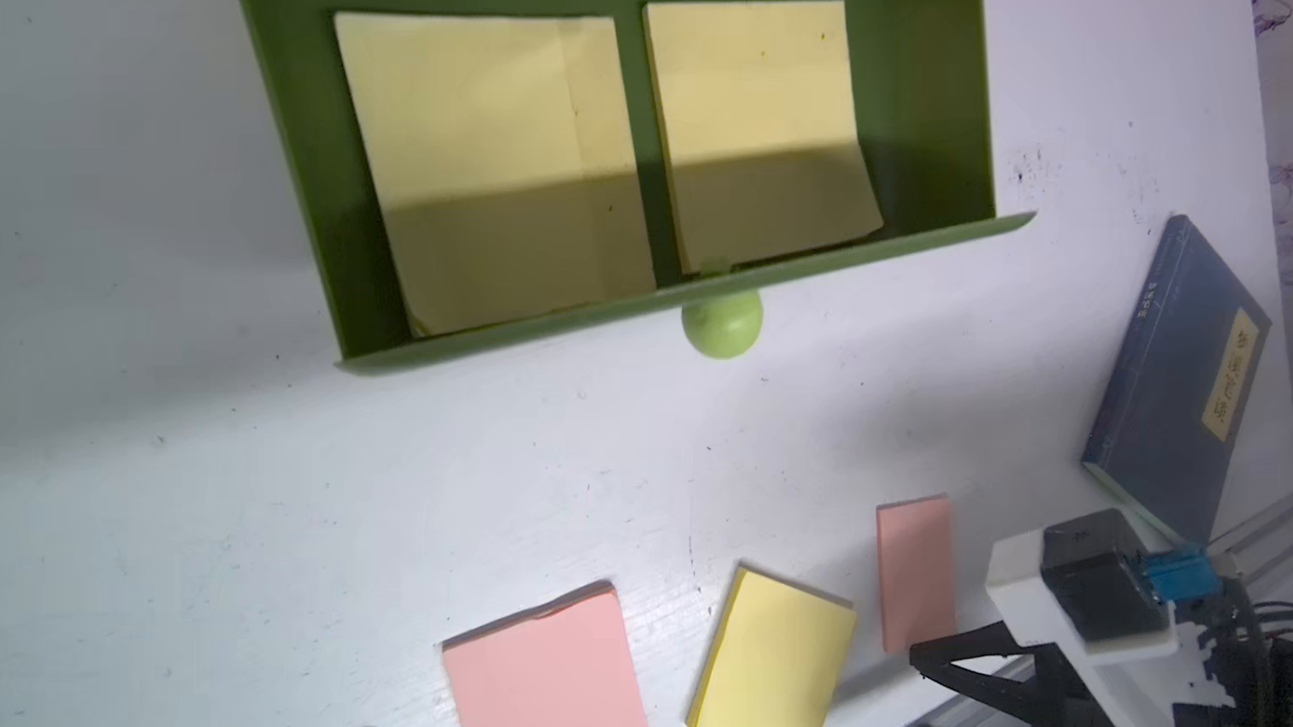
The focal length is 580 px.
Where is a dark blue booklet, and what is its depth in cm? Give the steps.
Position in the image: (1196, 335)
Edges: (1141, 514), (1215, 253)
Span in the image = √((1215 − 1141)² + (514 − 253)²) = 271 px
Actual span ≈ 19.0 cm
Distance from the camera = focal length × actual span / span in the image = 580 × 19.0 / 271 = 40.7 cm
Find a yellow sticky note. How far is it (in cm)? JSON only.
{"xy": [786, 630], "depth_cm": 29.8}
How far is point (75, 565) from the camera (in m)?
0.197
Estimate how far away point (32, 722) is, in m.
0.195
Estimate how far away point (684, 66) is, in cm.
17.9
